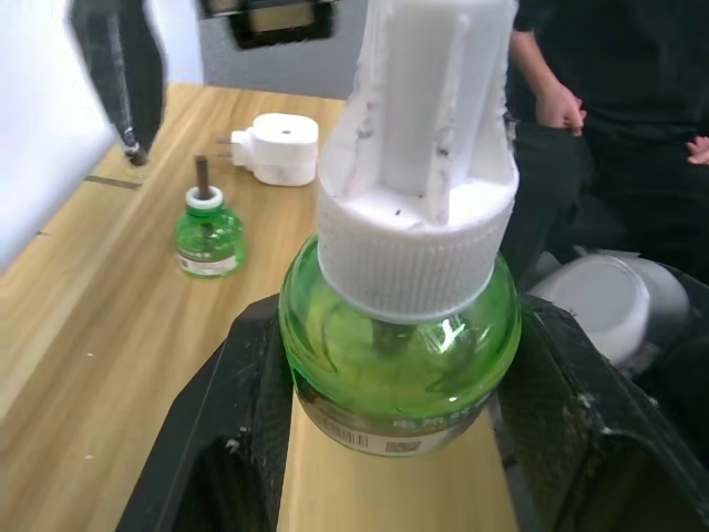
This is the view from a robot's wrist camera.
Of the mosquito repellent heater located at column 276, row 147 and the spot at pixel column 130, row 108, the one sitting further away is the mosquito repellent heater located at column 276, row 147.
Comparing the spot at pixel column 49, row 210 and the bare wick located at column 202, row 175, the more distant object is the spot at pixel column 49, row 210.
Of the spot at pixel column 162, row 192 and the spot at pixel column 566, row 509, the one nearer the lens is the spot at pixel column 566, row 509.
